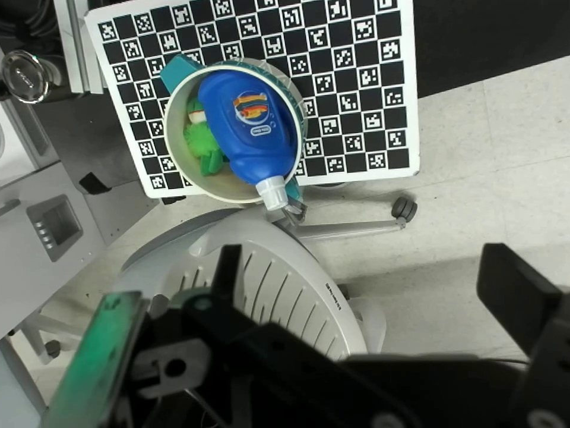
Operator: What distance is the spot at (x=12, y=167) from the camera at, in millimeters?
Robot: Roughly 1007 mm
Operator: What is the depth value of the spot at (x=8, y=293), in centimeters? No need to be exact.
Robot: Roughly 89 cm
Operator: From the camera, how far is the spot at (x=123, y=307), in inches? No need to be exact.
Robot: Roughly 4 in
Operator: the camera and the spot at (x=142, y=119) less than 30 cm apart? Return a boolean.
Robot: False
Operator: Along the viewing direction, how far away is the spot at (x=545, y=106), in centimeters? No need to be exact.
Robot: Roughly 109 cm
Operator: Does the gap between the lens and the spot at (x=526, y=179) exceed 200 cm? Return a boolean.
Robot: False
